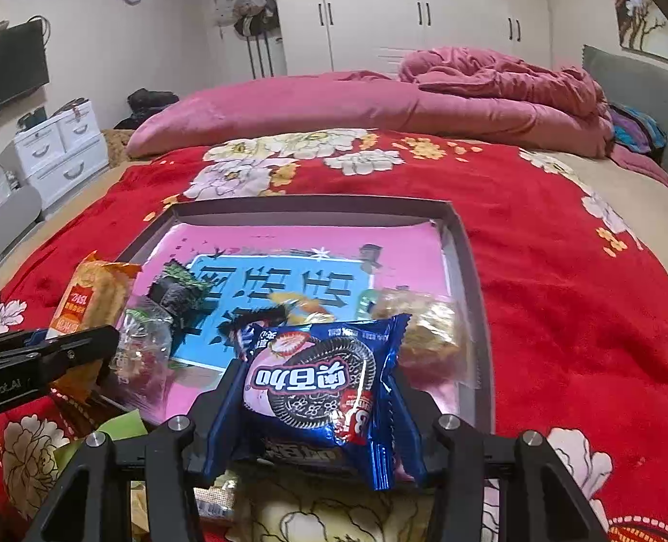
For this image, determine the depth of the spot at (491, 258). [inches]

Its depth is about 8.9 in.

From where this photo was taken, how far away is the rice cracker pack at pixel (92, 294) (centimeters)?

The depth is 13.8 cm.

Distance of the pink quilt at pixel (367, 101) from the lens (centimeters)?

55.2 cm or so.

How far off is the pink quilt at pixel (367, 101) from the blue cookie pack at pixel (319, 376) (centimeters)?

Looks like 60.6 cm.

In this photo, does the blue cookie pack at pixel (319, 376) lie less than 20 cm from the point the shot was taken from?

yes

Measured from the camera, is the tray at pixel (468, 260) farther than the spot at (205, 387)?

yes

